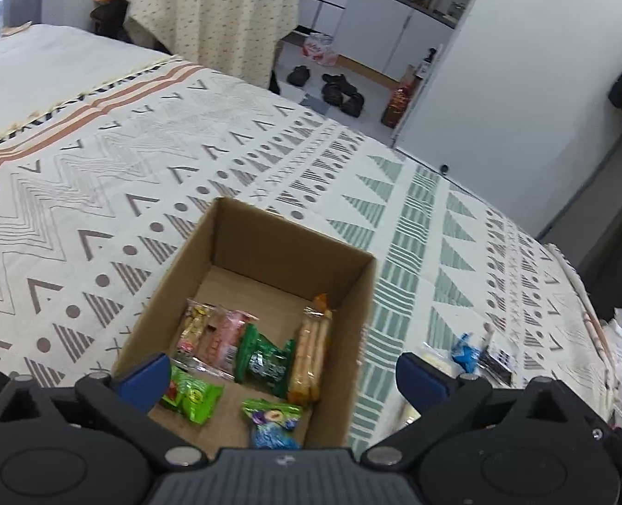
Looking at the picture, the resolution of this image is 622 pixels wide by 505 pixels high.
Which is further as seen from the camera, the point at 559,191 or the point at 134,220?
the point at 559,191

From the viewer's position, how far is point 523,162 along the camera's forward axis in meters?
1.39

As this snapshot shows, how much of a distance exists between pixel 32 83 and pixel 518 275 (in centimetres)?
106.9

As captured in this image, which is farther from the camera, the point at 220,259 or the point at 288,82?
the point at 288,82

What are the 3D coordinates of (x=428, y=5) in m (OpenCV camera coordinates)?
(1.024, -2.074, 2.198)

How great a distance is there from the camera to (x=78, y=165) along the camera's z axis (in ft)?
1.28

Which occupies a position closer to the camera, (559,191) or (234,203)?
(234,203)

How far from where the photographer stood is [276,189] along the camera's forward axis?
0.48 meters

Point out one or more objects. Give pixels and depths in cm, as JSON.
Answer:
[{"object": "box", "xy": [242, 317], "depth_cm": 29.2}, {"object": "bed", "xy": [58, 224], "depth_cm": 31.8}]

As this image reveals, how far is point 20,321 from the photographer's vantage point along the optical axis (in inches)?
9.35

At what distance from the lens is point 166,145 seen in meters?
0.47

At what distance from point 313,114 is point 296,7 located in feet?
1.68

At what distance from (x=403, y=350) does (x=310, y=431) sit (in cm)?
15.4

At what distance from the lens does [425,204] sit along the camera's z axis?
0.60m

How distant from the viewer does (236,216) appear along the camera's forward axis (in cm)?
29.7

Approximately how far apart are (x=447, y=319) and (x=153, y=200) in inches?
16.12

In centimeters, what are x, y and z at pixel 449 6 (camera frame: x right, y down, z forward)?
(120.5, -208.7, 217.1)

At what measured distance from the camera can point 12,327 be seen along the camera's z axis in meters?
0.23
